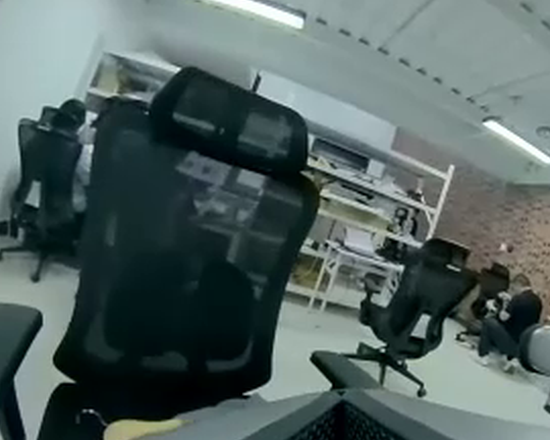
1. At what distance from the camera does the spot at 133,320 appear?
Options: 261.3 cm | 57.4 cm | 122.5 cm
57.4 cm
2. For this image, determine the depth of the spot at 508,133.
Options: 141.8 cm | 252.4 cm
252.4 cm
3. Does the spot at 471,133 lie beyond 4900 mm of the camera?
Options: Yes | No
No
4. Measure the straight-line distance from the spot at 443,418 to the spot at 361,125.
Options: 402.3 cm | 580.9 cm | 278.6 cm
402.3 cm
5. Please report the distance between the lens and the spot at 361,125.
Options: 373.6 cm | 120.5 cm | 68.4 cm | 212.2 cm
373.6 cm
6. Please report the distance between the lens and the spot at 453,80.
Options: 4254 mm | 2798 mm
2798 mm
